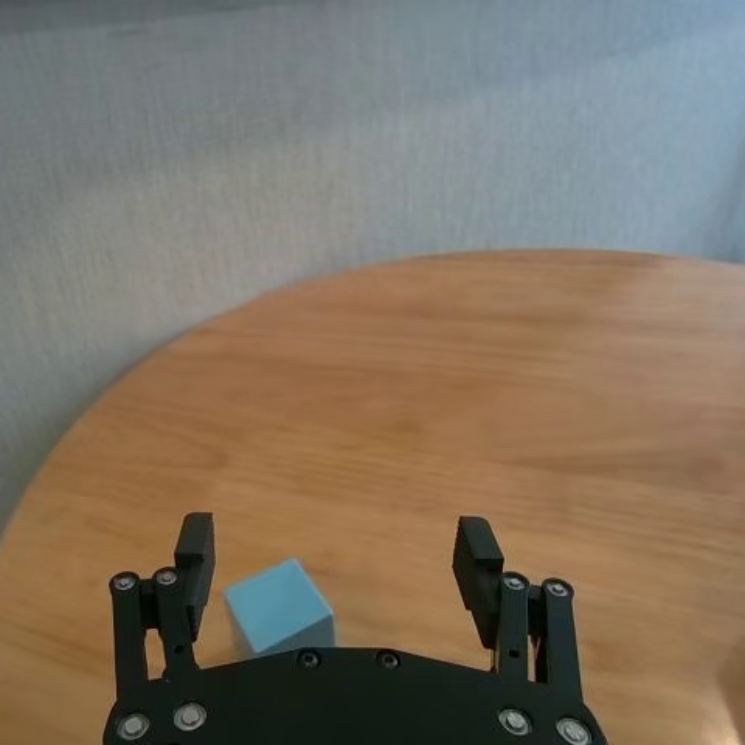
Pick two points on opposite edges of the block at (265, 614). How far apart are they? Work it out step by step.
Real span: about 3.3 cm
Endpoints: (233, 624), (324, 598)
Span in the image = sqrt((324 - 233)^2 + (624 - 598)^2) = 95 px
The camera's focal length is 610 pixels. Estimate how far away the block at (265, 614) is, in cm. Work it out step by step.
Depth = focal length * real span / span in the image = 610 * 3.3 / 95 = 21.2 cm
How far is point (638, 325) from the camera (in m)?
0.41
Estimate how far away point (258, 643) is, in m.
0.20
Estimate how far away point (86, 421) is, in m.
0.38
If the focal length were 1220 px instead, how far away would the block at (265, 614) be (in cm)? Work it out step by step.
Depth = focal length * real span / span in the image = 1220 * 3.3 / 95 = 42.4 cm
